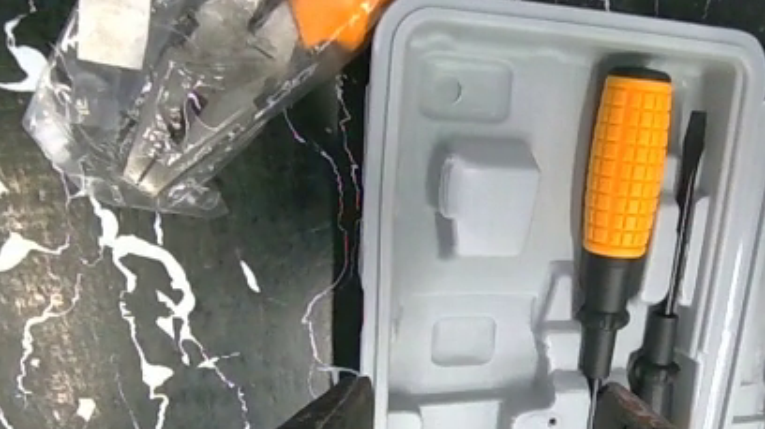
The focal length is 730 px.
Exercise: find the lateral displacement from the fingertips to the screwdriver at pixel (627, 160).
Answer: 4.1 cm right
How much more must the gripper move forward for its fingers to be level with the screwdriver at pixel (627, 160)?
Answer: About 8.8 cm
